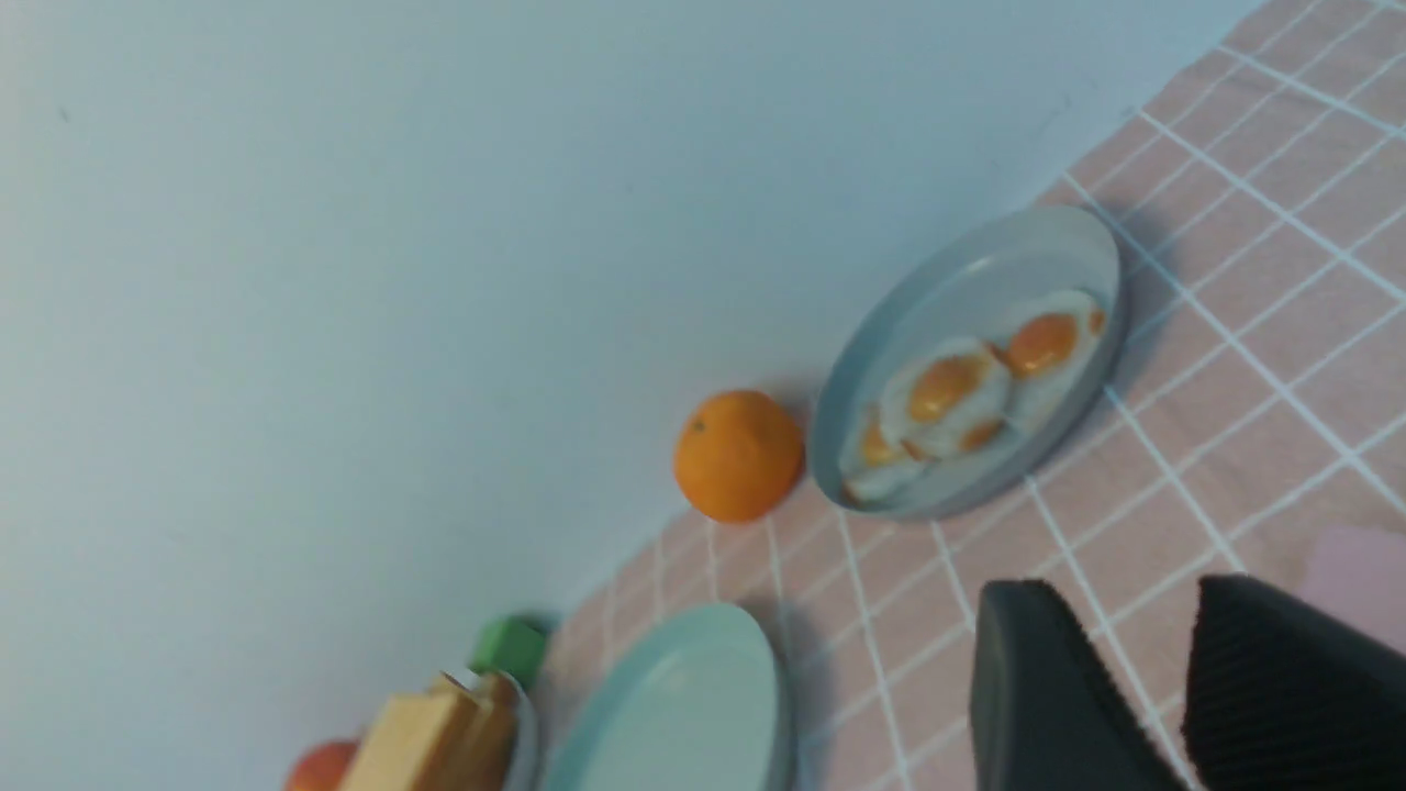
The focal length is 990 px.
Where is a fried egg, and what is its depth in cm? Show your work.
Location: (945, 397)
Endpoints: (887, 441), (1005, 367)
Span in pixels = sqrt((1005 - 887)^2 + (441 - 367)^2) = 139 px
Real span: about 6.6 cm
Distance = focal length * real span / span in pixels = 990 * 6.6 / 139 = 47.0 cm
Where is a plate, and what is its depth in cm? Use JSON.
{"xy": [1041, 251], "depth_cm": 50.2}
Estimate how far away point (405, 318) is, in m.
0.572
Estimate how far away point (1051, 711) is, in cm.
8.7
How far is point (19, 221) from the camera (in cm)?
52.4
